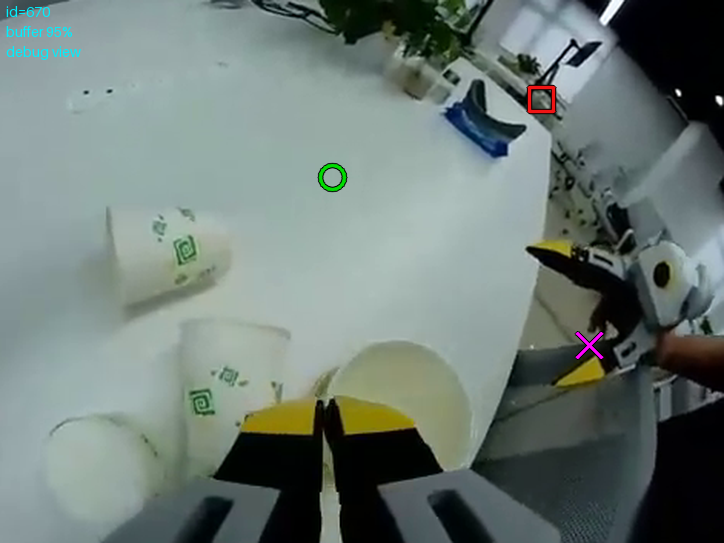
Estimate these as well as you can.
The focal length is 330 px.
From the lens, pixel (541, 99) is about two hundred forty-nine centimetres away.
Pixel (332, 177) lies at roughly thirty-eight centimetres from the camera.
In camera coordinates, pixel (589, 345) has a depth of thirty-one centimetres.
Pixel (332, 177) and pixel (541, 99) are three hundred eighteen centimetres apart.
